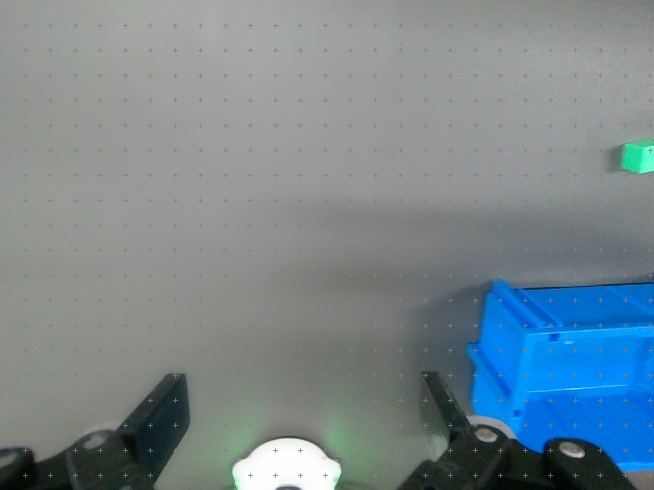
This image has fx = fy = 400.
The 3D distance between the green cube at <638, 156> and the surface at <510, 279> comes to 23.5 cm.
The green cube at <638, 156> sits 53.2 cm from the camera.
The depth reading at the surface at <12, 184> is 50.9 cm.
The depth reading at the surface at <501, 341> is 56.5 cm.
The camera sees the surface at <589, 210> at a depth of 58.1 cm.
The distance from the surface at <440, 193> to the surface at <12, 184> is 56.9 cm.
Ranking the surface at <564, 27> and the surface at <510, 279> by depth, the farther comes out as the surface at <510, 279>.
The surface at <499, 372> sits 56.6 cm from the camera.
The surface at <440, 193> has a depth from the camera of 55.5 cm.
